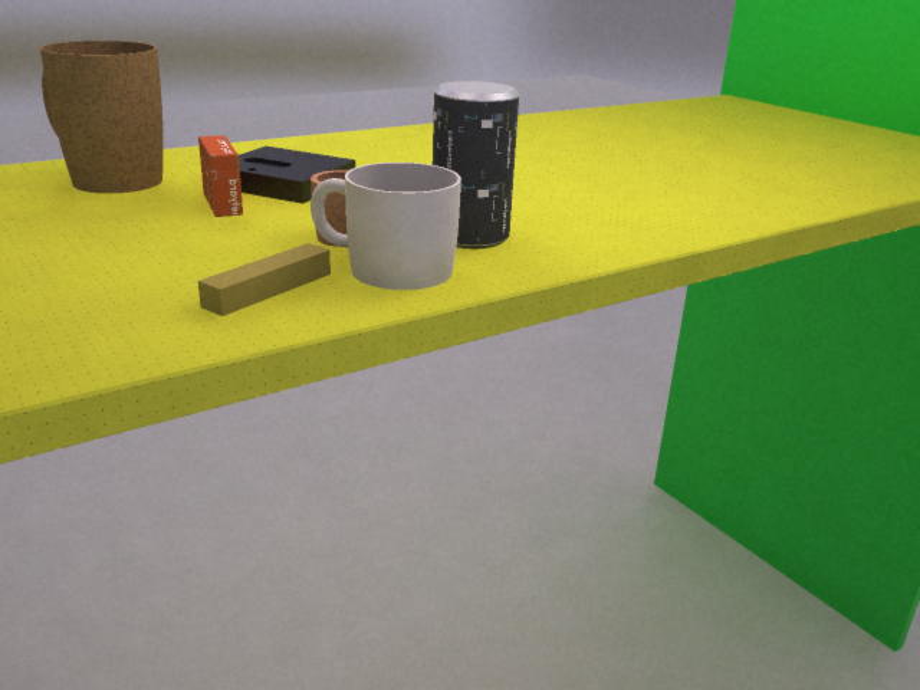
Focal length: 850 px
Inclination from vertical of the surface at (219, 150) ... 88 degrees
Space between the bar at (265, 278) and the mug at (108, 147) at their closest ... 254 millimeters
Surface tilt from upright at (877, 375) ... 0 degrees
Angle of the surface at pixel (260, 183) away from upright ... 1 degree
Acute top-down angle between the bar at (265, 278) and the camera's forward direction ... 35 degrees
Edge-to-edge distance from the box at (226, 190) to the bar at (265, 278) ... 140 millimeters
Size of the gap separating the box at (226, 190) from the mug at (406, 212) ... 123 millimeters
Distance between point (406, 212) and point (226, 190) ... 226 millimeters
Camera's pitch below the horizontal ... 26 degrees
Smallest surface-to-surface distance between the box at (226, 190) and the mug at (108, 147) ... 48 millimeters
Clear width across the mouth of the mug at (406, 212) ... 78 millimeters
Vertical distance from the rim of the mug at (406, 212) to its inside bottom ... 69 millimeters
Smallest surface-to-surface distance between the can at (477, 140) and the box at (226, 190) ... 167 millimeters
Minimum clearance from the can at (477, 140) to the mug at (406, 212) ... 23 millimeters
